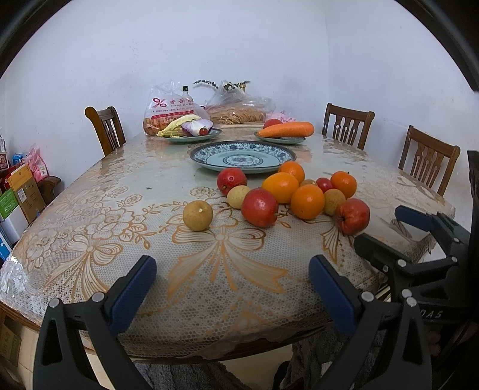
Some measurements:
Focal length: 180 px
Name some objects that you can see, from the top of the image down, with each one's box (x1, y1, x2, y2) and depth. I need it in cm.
1. clear plastic food bag: [205, 80, 275, 124]; 79.9 cm
2. wooden chair: [322, 103, 375, 150]; 99.8 cm
3. wooden chair: [85, 106, 125, 156]; 78.0 cm
4. orange carrot: [257, 122, 314, 138]; 43.5 cm
5. blue patterned plate: [165, 128, 222, 143]; 53.8 cm
6. blue patterned plate: [190, 140, 296, 173]; 31.8 cm
7. orange fruit: [278, 161, 305, 184]; 19.7 cm
8. red apple: [217, 167, 247, 196]; 18.7 cm
9. orange fruit: [331, 171, 357, 199]; 18.4 cm
10. orange fruit: [262, 172, 299, 204]; 17.1 cm
11. red apple: [316, 177, 333, 193]; 18.8 cm
12. orange fruit: [290, 184, 325, 220]; 14.7 cm
13. yellow-brown round fruit: [227, 185, 251, 209]; 17.2 cm
14. red apple: [241, 188, 278, 227]; 14.0 cm
15. yellow-brown round fruit: [324, 189, 346, 216]; 16.0 cm
16. red apple: [336, 198, 370, 236]; 12.7 cm
17. yellow-brown round fruit: [183, 200, 213, 231]; 13.8 cm

